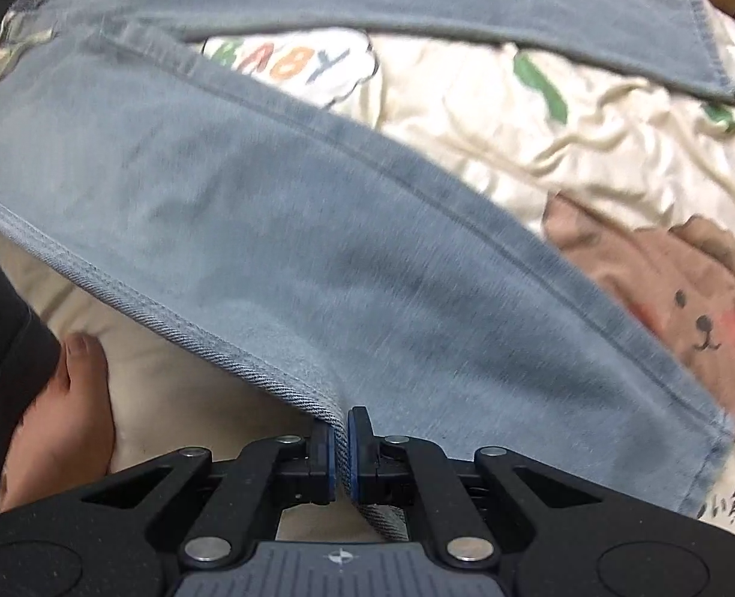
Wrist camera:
jeans (x, y) ... (227,219)
pixel of the sheet ... (587,146)
sensor-to-pixel (512,202) distance ... 0.275 m.
